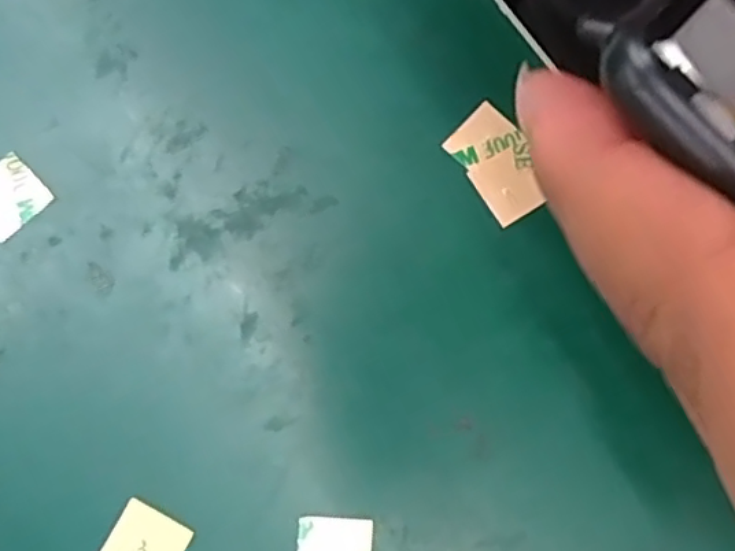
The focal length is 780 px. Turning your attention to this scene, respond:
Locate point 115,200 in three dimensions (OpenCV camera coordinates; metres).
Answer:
(-0.057, -0.017, 0.180)

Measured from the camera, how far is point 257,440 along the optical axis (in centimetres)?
16.8

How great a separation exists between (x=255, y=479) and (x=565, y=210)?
0.100 meters

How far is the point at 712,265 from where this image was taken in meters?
0.076

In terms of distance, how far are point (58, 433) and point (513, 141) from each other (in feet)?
0.390

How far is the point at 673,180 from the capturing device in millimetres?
85

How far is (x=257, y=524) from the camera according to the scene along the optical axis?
164 mm

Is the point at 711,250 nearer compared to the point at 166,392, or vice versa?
the point at 711,250

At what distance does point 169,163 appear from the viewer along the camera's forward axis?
18.2cm

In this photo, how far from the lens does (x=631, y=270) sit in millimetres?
84

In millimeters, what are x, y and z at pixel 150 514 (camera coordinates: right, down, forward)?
(-45, 50, 166)

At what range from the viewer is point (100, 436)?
0.170 meters

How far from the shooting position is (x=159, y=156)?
0.182 metres

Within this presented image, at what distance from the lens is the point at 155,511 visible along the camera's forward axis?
0.166 m

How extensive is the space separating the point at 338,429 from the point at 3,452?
0.071 meters

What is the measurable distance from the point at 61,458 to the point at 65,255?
0.044 meters

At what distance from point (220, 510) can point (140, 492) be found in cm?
1.7

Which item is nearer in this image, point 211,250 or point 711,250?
point 711,250

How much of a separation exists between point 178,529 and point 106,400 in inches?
1.25

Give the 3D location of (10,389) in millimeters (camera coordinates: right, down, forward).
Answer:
(-77, 25, 173)

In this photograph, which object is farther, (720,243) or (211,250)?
(211,250)
